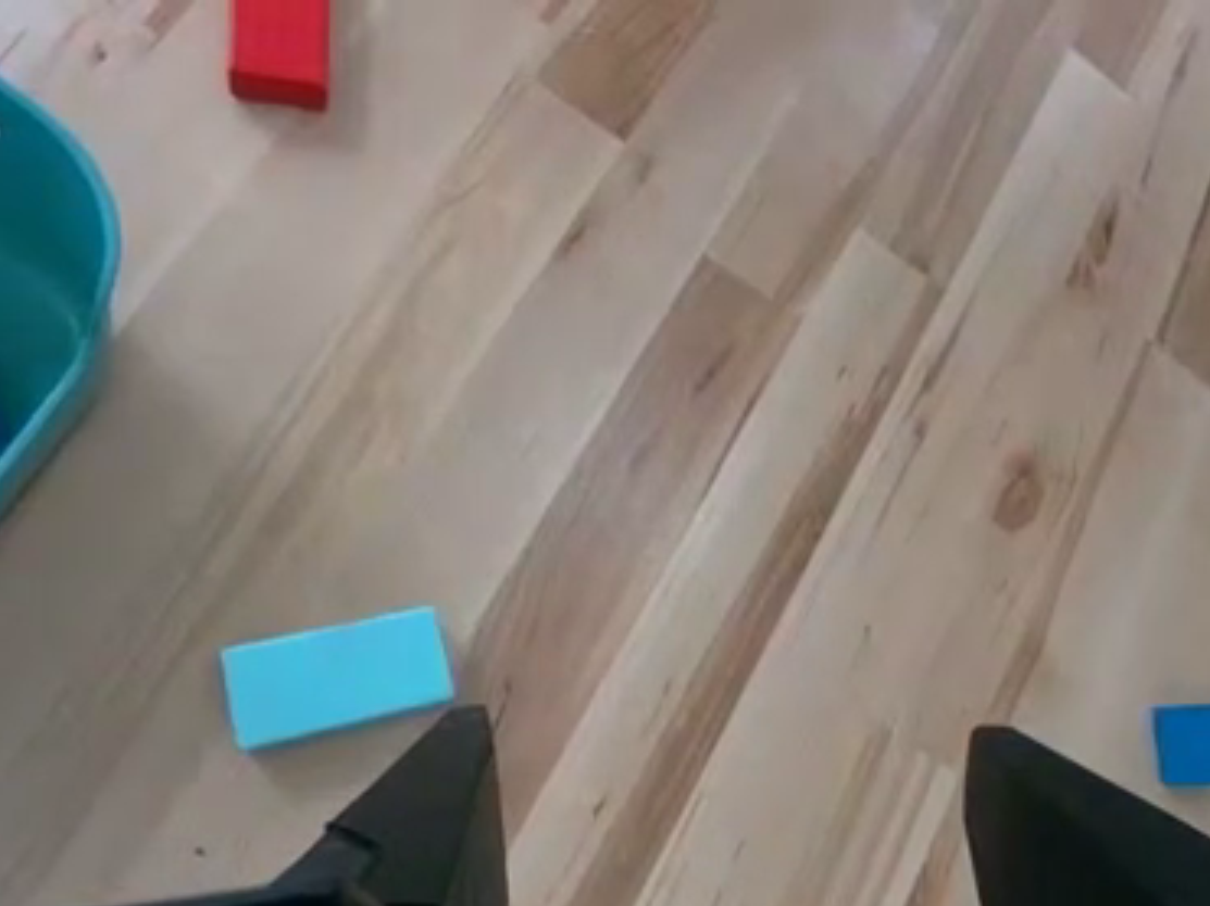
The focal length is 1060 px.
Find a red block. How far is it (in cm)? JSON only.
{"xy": [269, 83], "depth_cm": 33.0}
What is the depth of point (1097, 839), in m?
0.08
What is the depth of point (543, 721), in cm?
33.9
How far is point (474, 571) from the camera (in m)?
0.34
